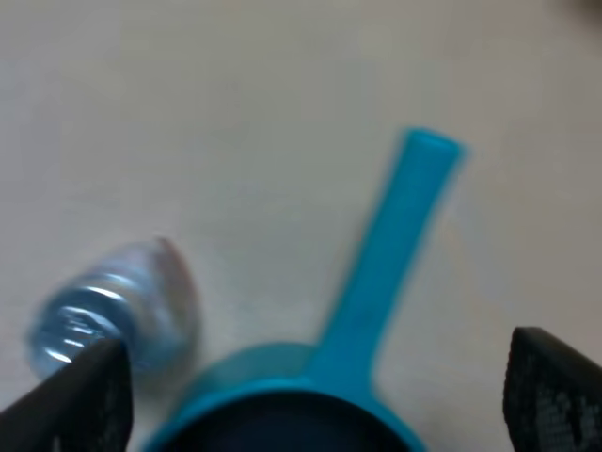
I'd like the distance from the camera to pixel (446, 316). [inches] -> around 9.6 in
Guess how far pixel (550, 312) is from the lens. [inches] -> around 9.6 in
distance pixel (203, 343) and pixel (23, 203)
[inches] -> around 3.7 in
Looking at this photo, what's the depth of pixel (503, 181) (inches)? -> around 9.5 in
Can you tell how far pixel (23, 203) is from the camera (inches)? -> around 9.2 in
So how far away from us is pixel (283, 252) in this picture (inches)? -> around 9.4 in
